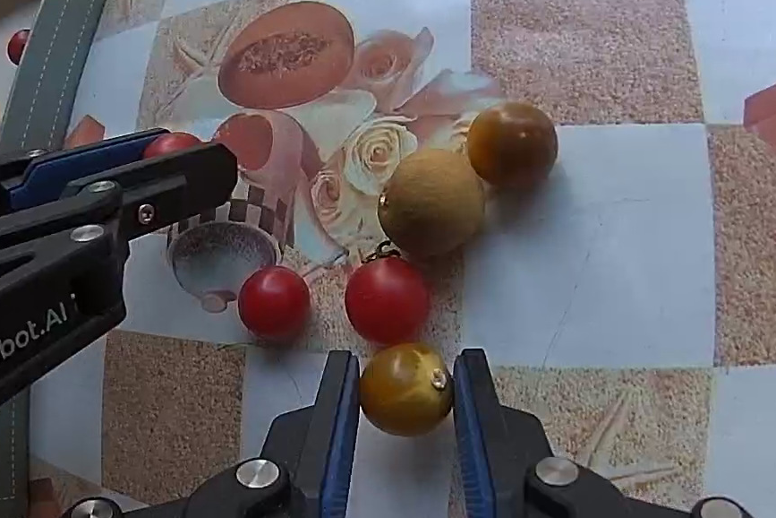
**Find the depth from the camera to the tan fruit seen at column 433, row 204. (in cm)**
12.6 centimetres

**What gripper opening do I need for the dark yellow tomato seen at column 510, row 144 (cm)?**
2.2 centimetres

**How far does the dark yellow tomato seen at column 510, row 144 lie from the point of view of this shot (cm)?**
12.6 centimetres

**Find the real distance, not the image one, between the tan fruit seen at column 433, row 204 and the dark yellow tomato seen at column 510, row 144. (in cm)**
2.3 centimetres

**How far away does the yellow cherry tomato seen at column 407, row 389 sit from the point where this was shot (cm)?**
11.4 centimetres

